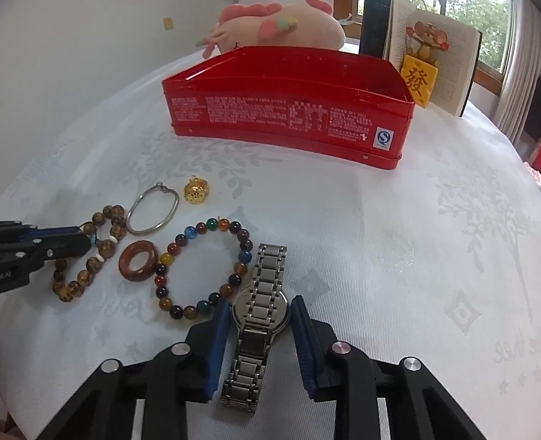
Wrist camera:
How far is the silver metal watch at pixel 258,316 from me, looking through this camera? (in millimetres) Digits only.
110
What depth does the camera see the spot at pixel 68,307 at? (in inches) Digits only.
5
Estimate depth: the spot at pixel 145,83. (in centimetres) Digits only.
48
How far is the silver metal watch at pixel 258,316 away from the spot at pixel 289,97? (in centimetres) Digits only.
17
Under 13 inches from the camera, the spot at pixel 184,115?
yes
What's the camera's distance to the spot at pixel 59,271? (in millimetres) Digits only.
130
